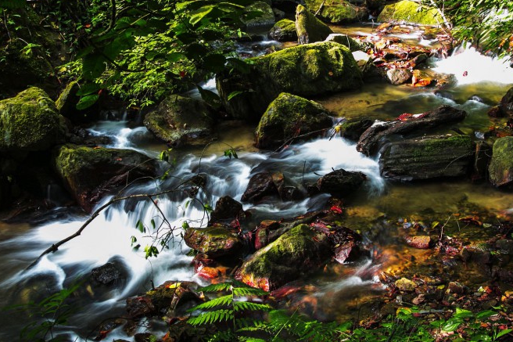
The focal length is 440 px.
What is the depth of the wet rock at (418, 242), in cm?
480.7
